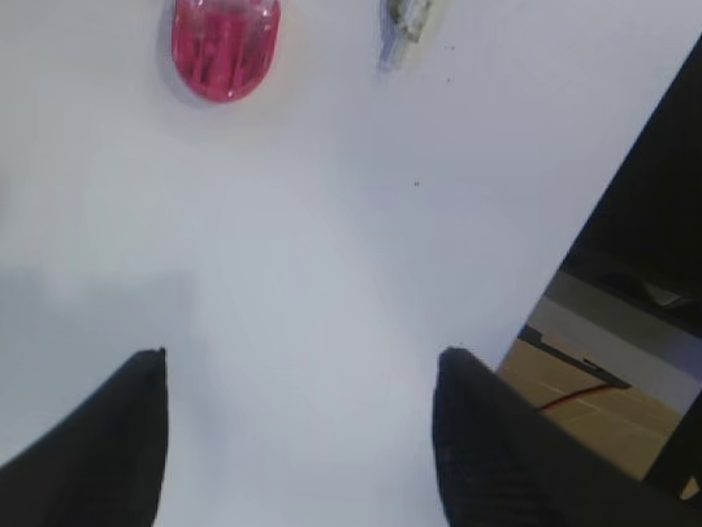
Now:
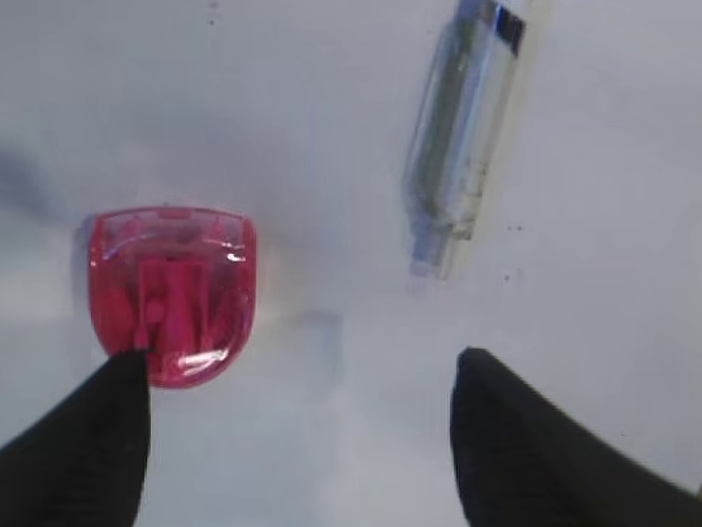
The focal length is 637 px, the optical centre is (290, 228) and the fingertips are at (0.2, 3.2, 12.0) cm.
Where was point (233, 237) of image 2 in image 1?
[266, 9]
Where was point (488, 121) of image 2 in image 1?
out of view
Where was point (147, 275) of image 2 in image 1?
[210, 24]
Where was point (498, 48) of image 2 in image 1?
out of view
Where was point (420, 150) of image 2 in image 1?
out of view
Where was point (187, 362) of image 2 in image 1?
[223, 87]
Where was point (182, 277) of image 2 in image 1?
[231, 30]
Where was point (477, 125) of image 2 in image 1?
out of view
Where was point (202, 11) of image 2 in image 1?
out of view
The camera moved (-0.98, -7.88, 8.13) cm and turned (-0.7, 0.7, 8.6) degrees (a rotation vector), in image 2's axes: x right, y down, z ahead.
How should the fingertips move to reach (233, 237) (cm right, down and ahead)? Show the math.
In image 1: (266, 9)
Lens distortion: small
With the camera's turn undone = (266, 9) rotated by (0.7, -0.7, -8.6) degrees = (225, 7)
Shift in y = 7 - 237 = -230 px
Pixels from centre = 7 - 228 = -221 px
Depth = (focal length * move down - pixels from centre * move ahead) / shift = (637 * (-7.88) - (-221) * 8.13) / (-230) = (-5019.56 - (-1796.73)) / (-230) = -3222.83 / (-230) = 14.0 cm
Right of the camera = (x - centre x) * depth / focal length = (233 - 290) * 14.0 / 637 = -1.3 cm
Down from the camera = (y - centre y) * depth / focal length = (237 - 228) * 14.0 / 637 = 0.2 cm
From the fingertips = (right, down, depth) - fingertips = (-1.3, 0.2, 14.0) - (0.2, 3.2, 12.0) = (-1.5, -3.0, 2.0) cm
Would the fingertips close on that exact spot? no
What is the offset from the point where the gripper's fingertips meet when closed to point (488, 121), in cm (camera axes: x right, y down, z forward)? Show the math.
In image 1: out of view, so can't triangulate
Depth ~ 14.2 cm
Right of the camera = (x - centre x) * depth / focal length = (488 - 290) * 14.2 / 637 = 4.4 cm
Down from the camera = (y - centre y) * depth / focal length = (121 - 228) * 14.2 / 637 = -2.4 cm
From the fingertips = (right, down, depth) - fingertips = (4.4, -2.4, 14.2) - (0.2, 3.2, 12.0) = (4.2, -5.6, 2.2) cm
Would the fingertips close on that exact spot? no
